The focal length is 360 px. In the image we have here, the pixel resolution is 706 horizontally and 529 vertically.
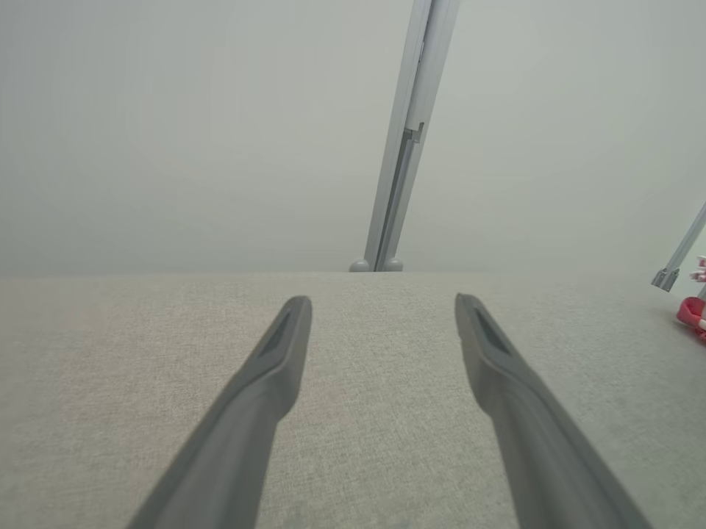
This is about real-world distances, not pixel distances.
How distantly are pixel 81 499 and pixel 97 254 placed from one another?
49.6 cm

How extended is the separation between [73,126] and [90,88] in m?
0.052

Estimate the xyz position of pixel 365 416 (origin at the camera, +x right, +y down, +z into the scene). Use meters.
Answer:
(0.007, 0.086, 0.201)

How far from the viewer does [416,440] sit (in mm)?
190

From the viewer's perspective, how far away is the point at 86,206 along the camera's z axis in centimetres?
52.4

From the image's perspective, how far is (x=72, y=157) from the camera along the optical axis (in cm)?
49.5

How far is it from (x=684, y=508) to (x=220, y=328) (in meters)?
0.303

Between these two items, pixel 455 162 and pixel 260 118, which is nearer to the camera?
pixel 260 118

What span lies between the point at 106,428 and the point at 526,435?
19.6 cm

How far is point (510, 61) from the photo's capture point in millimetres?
609

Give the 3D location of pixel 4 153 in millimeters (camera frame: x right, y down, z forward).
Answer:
(-425, -136, 469)

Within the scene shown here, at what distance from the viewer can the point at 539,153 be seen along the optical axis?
0.713 metres

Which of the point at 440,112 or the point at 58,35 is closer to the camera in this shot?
the point at 58,35

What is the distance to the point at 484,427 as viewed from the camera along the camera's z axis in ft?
0.664

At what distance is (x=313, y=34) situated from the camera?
51.4 cm

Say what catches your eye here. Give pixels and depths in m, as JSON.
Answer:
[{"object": "metal post", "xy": [403, 146], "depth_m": 0.640}]

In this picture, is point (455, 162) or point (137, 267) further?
point (455, 162)

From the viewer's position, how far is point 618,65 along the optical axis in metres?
0.665
